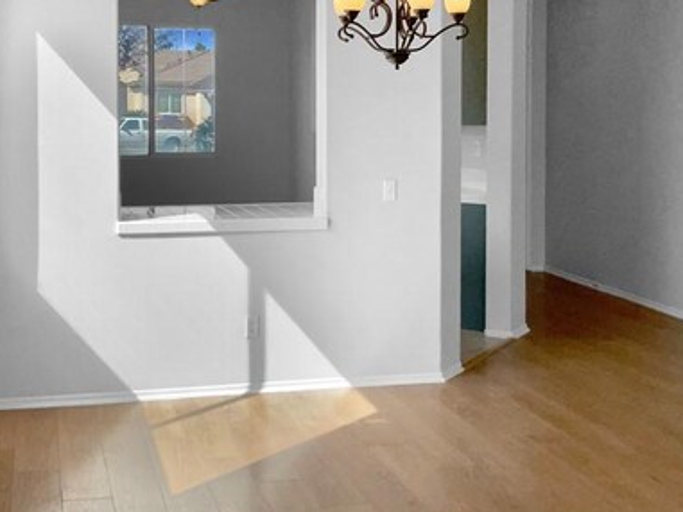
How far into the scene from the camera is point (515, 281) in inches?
282

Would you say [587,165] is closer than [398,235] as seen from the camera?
No

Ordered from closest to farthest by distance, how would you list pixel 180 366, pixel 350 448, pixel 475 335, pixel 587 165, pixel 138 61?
pixel 350 448, pixel 180 366, pixel 475 335, pixel 587 165, pixel 138 61

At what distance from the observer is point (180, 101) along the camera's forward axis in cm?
1222

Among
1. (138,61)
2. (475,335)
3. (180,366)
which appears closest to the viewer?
(180,366)

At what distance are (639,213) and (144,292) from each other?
3912 mm

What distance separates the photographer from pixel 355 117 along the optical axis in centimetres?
598

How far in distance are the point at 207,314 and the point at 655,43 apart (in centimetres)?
385

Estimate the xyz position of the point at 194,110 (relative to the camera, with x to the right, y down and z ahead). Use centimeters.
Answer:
(-147, -147, 1226)

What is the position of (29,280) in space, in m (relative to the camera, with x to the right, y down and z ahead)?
(-1.43, 0.11, 5.70)

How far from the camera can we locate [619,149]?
8.54 meters

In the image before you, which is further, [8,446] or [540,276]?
[540,276]

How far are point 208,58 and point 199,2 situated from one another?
2.50m

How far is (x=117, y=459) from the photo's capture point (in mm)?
4886

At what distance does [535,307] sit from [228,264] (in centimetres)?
298

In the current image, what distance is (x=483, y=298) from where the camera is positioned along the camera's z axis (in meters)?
8.41

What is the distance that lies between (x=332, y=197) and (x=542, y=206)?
4083 millimetres

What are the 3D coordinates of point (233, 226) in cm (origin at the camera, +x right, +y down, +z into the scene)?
(-52, -14, 591)

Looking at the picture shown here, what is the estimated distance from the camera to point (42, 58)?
5623 mm

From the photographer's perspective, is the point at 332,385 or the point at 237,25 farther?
the point at 237,25

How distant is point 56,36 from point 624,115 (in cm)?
434

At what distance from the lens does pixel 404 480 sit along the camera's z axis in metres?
4.53

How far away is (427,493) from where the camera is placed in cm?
438
